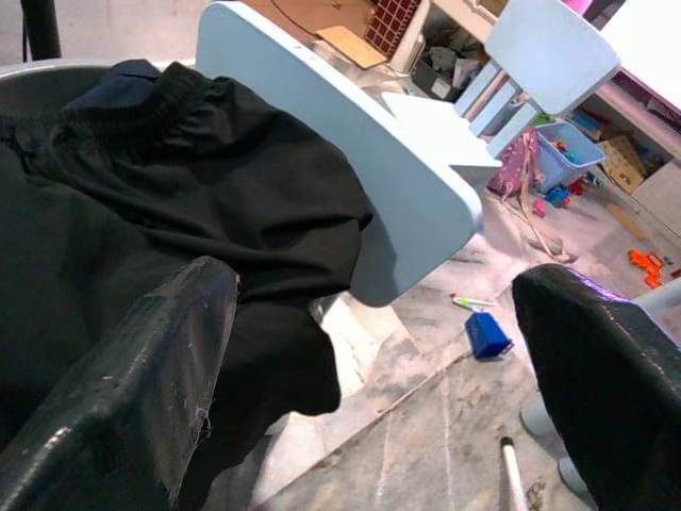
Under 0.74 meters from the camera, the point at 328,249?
yes
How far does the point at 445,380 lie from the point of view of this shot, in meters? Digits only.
1.089
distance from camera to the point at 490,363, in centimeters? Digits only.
117.3
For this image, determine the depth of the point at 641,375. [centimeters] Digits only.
6.2
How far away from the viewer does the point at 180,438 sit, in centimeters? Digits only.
7.2
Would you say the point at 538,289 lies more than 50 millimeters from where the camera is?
yes
